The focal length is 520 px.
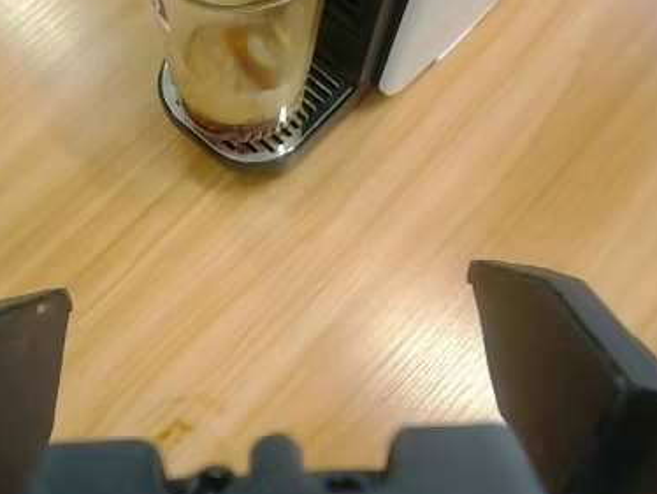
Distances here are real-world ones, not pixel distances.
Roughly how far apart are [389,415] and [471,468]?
0.678 ft

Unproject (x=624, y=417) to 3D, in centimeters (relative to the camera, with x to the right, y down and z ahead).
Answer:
(4.2, 2.5, 7.8)

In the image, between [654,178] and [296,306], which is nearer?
[296,306]

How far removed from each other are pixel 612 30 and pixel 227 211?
0.258 metres

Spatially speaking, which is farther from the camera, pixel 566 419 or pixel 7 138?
pixel 7 138

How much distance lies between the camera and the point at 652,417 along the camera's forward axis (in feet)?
0.251

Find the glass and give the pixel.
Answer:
[236, 4]

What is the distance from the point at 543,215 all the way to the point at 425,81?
0.326ft

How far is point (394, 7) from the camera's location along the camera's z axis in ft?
0.816

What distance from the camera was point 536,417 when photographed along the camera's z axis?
0.096 m

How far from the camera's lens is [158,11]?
0.668 ft

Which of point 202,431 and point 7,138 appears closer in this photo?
point 202,431

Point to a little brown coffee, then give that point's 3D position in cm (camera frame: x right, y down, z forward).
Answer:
[236, 65], at (-3.7, -7.1, 21.8)

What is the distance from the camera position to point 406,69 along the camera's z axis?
295 mm

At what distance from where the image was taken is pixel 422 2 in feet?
0.811

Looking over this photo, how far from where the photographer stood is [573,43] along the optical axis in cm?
34.9

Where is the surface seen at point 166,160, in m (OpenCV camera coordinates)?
(-0.087, -0.046, 0.281)

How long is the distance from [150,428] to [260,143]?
149 mm

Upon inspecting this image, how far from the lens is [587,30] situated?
35.4cm
